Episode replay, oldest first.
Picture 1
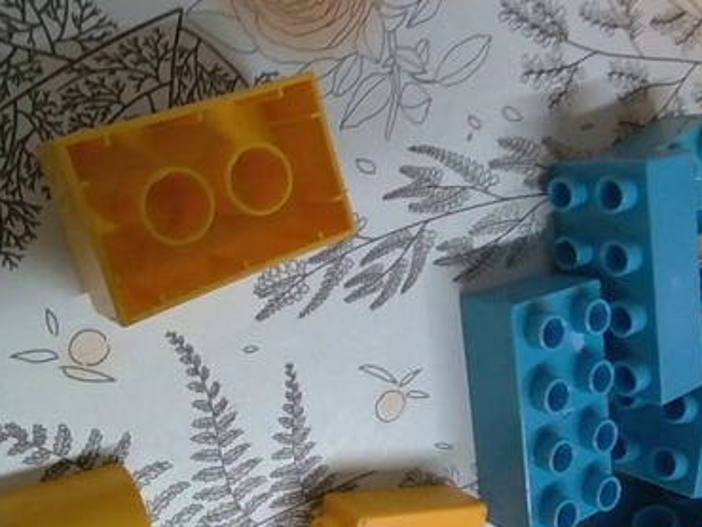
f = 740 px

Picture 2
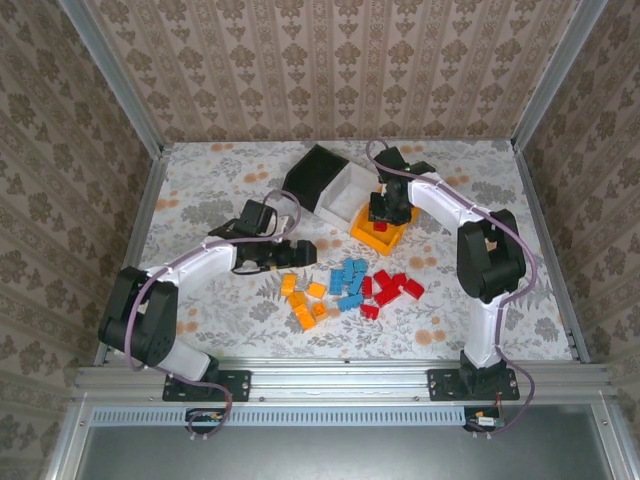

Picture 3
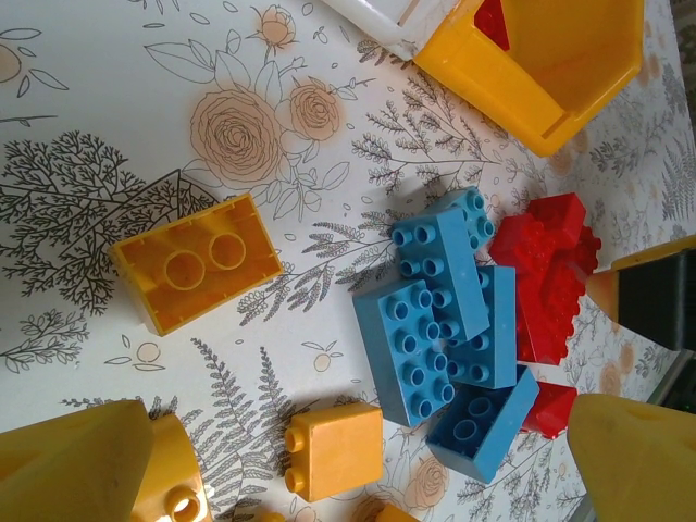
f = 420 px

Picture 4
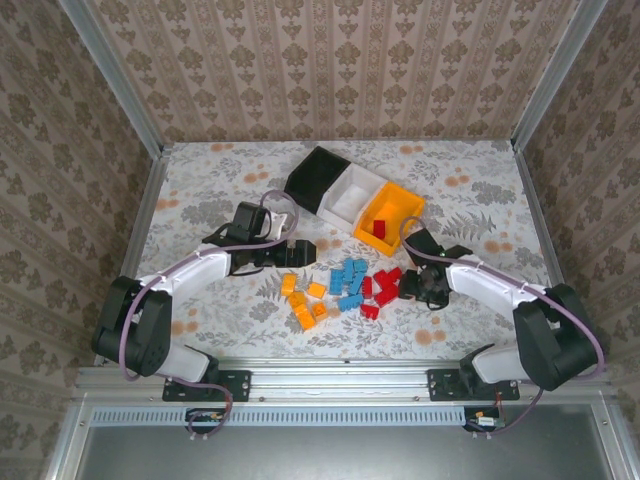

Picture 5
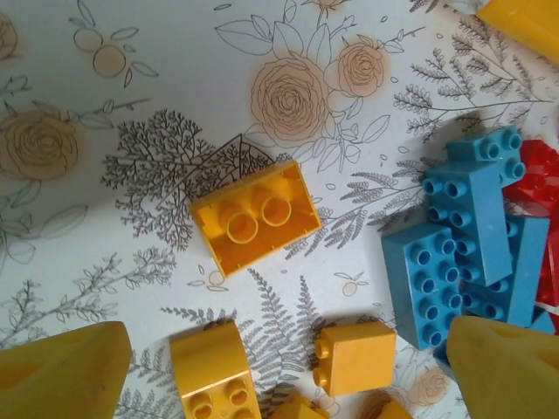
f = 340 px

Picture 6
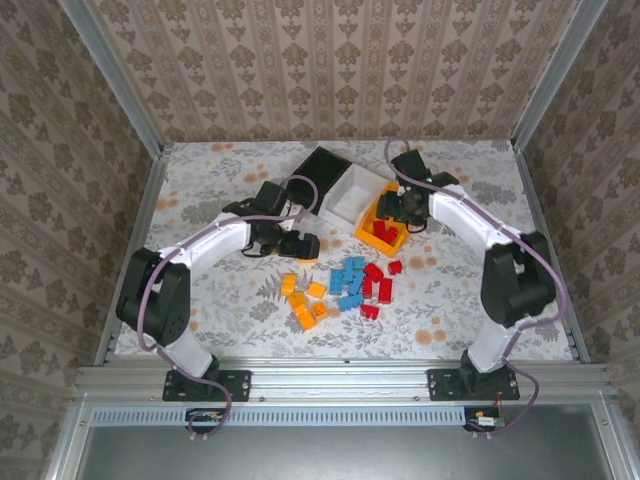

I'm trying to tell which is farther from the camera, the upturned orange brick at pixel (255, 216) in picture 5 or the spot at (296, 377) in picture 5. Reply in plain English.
The spot at (296, 377) in picture 5 is the farther one.
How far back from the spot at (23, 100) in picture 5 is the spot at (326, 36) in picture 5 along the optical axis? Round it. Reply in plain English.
The spot at (326, 36) in picture 5 is 4cm farther back.
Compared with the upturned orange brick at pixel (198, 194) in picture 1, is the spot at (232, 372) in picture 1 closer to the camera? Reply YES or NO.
NO
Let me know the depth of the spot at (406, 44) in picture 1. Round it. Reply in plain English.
Maybe 17cm.
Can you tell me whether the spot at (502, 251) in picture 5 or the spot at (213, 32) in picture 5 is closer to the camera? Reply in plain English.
It looks like the spot at (213, 32) in picture 5 is nearer.
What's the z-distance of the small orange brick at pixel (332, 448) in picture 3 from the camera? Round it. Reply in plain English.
17cm, roughly.
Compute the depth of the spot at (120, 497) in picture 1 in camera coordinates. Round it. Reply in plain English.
That's 14cm.
